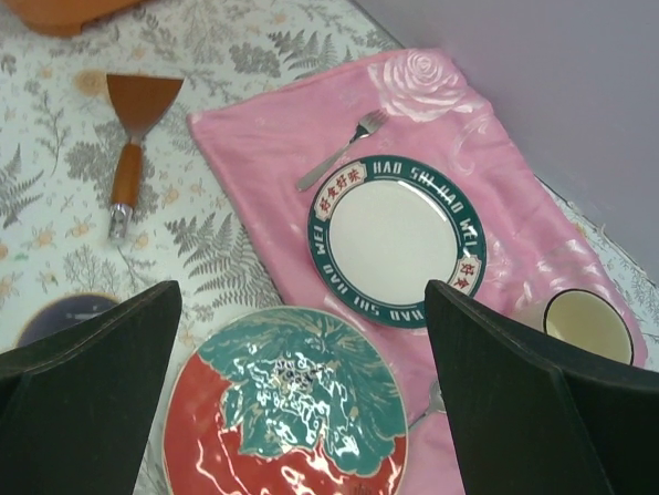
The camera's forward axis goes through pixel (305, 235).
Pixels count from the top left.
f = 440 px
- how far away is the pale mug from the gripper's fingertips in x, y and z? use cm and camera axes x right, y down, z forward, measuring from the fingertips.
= (25.7, 5.8, 25.3)
